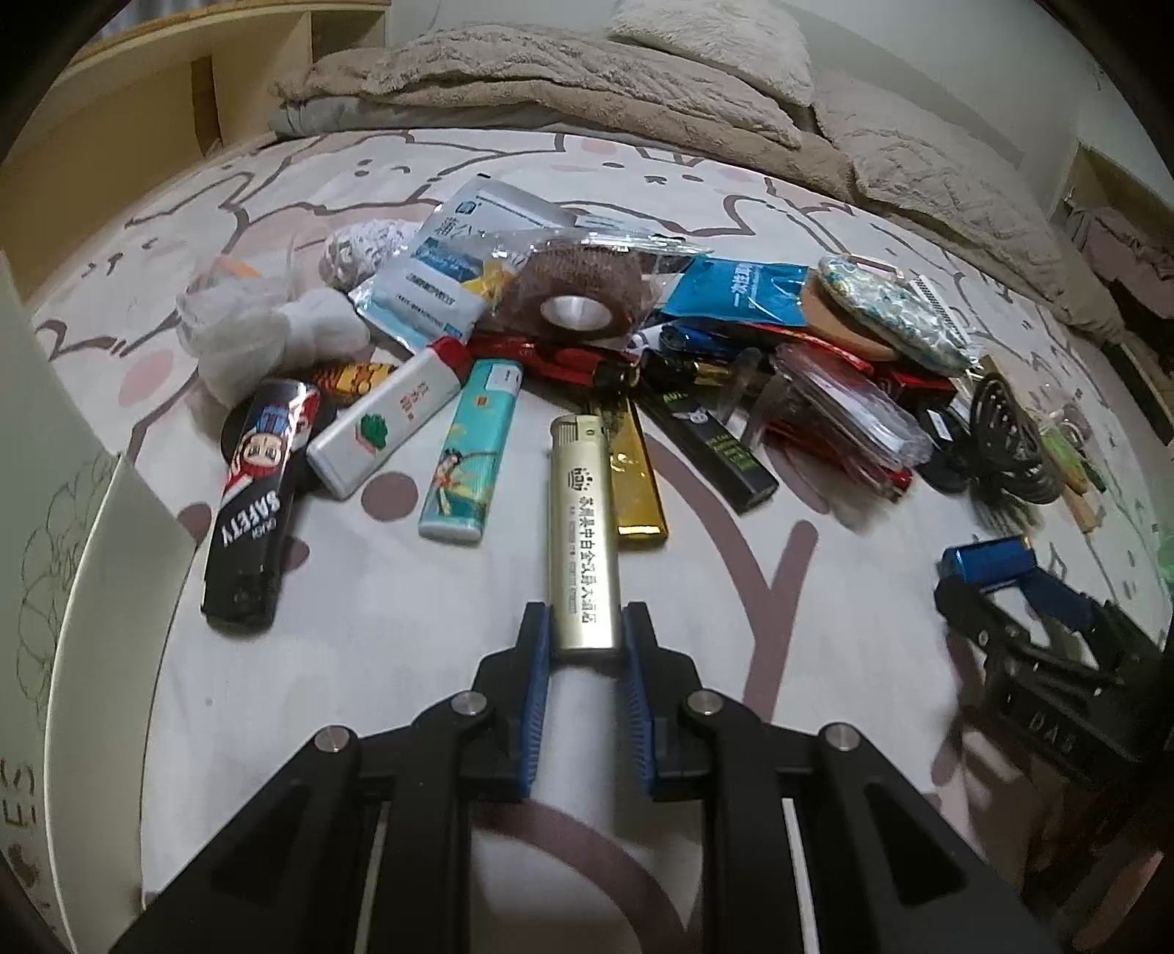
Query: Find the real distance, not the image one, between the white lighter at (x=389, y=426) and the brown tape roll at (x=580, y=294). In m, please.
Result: Roughly 0.083 metres
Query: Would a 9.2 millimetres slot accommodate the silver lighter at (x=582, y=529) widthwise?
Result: No
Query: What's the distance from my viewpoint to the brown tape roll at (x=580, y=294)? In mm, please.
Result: Roughly 151 millimetres
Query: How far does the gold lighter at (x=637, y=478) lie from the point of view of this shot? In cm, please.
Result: Roughly 15.1 centimetres
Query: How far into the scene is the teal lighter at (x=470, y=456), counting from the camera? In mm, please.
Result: Roughly 148 millimetres
